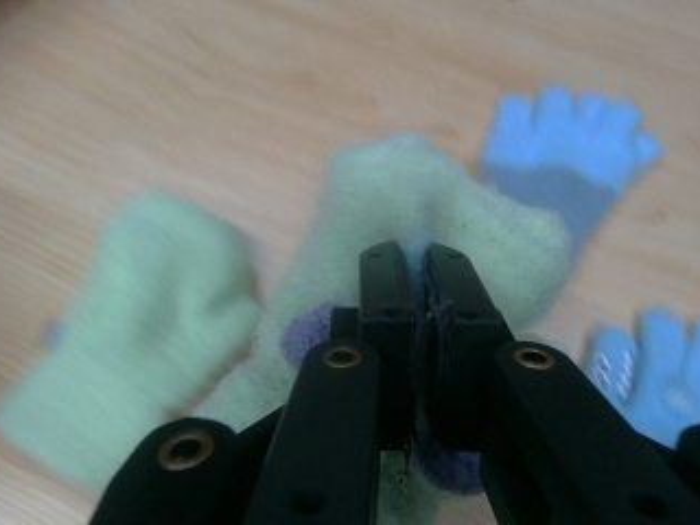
Q: How much distance separates the camera from the green mitten at (x=414, y=206)?
A: The depth is 0.120 m.
Q: distance from camera to point (x=543, y=152)?
A: 0.248 m or so.
Q: Please report the distance between the lens and point (x=305, y=138).
A: About 0.260 m.
